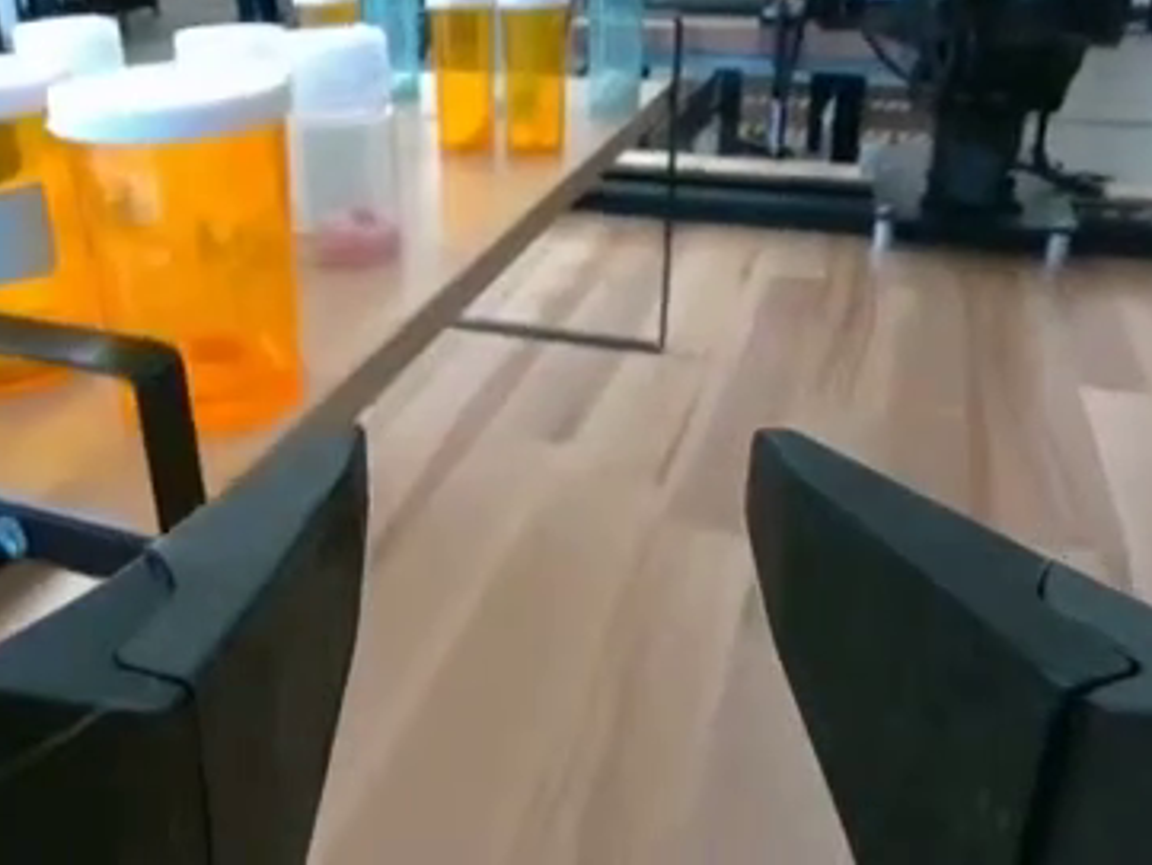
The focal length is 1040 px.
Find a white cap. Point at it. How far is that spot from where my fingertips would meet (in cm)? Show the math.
Where the fingertips would meet: pixel (578, 480), depth: about 11.0 cm
White cap: pixel (161, 100), depth: about 17.9 cm
Ahead = object depth - fingertip depth = 17.9 - 11.0 = 6.9 cm
Right of the fingertips: about -6.6 cm
Down from the fingertips: about -5.3 cm
Total distance = sqrt(ahead^2 + right^2 + down^2) = sqrt(6.9^2 + (-6.6)^2 + (-5.3)^2) = 10.9 cm
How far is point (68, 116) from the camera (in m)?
0.181
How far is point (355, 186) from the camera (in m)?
0.277
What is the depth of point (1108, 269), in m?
0.661
